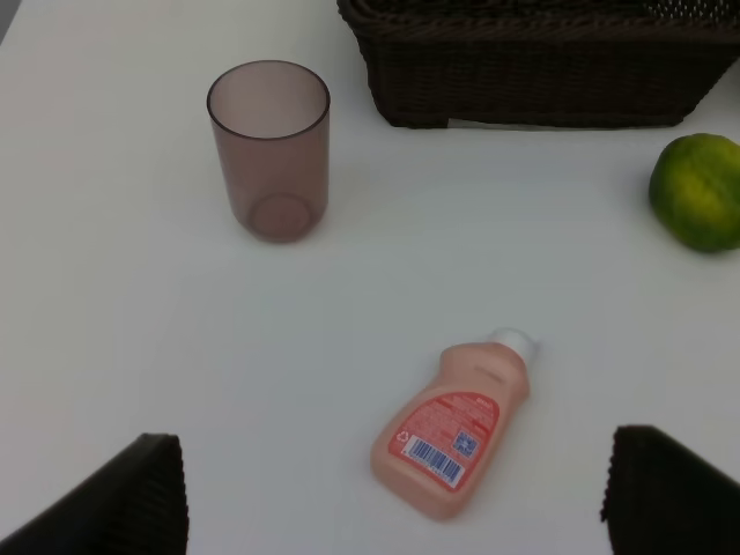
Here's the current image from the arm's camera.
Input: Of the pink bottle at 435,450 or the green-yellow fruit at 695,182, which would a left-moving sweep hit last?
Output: the pink bottle
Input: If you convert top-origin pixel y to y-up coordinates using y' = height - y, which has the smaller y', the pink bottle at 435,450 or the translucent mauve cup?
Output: the pink bottle
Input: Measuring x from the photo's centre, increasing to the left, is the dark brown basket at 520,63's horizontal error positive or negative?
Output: negative
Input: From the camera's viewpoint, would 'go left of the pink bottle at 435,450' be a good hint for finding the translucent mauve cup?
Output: yes
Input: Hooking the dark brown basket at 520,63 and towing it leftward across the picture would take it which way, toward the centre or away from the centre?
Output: toward the centre
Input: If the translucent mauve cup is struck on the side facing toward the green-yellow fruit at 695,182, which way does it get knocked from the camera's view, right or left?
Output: left
